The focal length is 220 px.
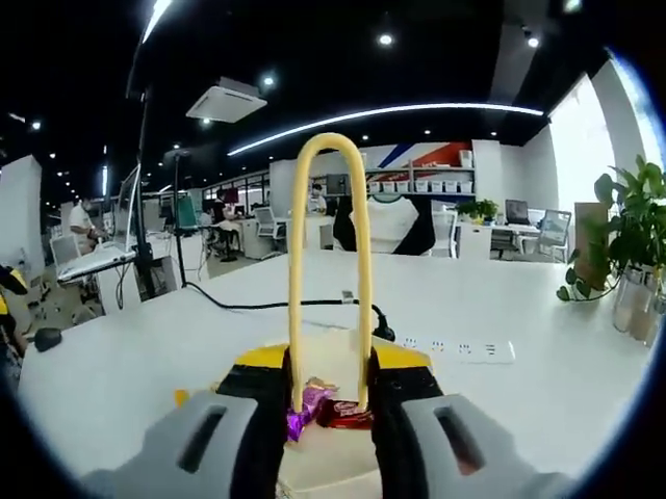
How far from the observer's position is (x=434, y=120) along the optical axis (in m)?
3.556

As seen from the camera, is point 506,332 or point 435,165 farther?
point 435,165

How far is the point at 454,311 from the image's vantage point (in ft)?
1.177

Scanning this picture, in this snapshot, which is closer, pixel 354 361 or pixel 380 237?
pixel 354 361

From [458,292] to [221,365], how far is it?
0.492 meters

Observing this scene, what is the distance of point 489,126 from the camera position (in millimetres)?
3062

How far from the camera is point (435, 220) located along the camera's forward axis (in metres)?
2.019

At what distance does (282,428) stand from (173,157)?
79.43 inches

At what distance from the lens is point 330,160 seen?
201.66 inches

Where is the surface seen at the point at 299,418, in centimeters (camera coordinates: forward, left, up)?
(14.8, 2.7, -14.9)

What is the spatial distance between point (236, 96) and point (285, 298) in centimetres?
289.0

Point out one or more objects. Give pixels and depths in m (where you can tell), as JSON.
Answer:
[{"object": "red snack", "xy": [342, 417], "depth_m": 0.151}, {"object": "potted plant", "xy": [630, 235]}, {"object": "purple wrapper", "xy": [304, 406]}]

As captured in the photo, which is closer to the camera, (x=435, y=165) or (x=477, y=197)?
(x=477, y=197)

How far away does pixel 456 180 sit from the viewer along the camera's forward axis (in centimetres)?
391.0

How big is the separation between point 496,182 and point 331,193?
3.434m

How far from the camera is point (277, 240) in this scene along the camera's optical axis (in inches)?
154.01

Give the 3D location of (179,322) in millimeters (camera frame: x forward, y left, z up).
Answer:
(333, 292, -145)

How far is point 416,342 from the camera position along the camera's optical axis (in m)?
0.284
